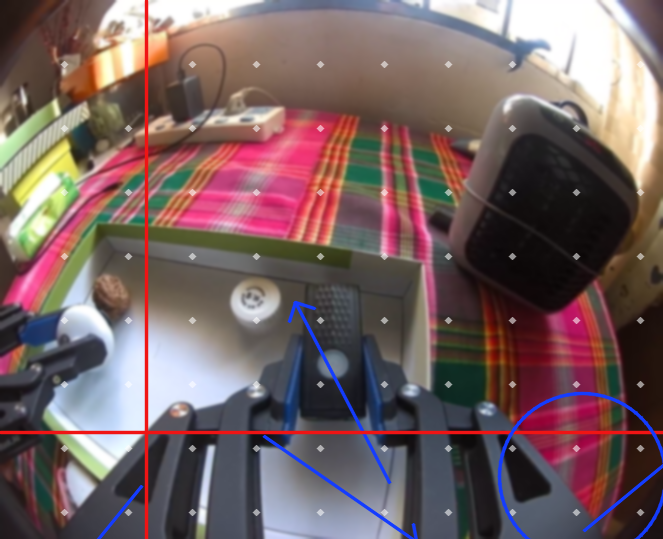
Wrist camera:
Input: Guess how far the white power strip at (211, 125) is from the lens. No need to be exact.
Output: 26cm.
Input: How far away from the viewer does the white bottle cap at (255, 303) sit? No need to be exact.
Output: 12cm.
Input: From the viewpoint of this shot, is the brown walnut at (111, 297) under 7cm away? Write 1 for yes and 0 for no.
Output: 0
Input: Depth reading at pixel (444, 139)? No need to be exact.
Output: 32cm.
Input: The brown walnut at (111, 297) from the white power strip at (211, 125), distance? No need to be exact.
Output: 26cm.
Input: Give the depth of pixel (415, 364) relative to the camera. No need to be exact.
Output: 11cm.
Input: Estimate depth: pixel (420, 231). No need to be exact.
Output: 19cm.
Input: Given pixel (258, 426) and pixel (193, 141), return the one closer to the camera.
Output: Pixel (258, 426).
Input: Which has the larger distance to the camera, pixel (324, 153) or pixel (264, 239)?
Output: Pixel (324, 153).
